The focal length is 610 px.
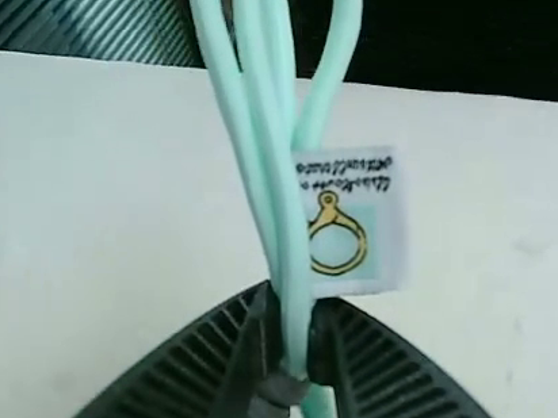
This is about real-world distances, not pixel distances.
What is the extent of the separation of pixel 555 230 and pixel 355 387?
305 millimetres

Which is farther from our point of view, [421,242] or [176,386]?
[421,242]

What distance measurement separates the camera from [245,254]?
399 mm

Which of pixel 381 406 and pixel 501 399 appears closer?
pixel 381 406

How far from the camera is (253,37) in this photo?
4.89 inches

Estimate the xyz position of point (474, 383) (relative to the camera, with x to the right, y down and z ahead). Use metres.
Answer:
(0.104, 0.093, 0.318)

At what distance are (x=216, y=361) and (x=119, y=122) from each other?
16.66 inches

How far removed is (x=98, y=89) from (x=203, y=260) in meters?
0.218

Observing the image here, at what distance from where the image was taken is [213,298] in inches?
15.08

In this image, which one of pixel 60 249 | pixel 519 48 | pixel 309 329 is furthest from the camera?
pixel 519 48

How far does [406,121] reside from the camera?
445 mm

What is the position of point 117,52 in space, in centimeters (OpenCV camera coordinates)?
(-28.5, -27.8, 110.5)

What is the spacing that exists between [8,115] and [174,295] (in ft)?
0.839

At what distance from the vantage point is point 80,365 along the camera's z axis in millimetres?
372

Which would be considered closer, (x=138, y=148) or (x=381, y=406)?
(x=381, y=406)

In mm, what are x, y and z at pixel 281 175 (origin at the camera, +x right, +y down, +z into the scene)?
(0, -7, 126)

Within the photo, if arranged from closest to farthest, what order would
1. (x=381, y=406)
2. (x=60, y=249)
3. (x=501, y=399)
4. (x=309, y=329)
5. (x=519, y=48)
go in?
(x=381, y=406)
(x=309, y=329)
(x=501, y=399)
(x=60, y=249)
(x=519, y=48)

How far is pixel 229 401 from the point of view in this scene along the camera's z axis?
0.338 ft

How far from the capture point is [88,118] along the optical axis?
1.684 feet

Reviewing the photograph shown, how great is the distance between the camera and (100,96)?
53.0 centimetres

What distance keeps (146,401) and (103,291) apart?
12.53 inches

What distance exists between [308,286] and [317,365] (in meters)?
0.016

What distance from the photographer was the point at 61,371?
1.219 ft
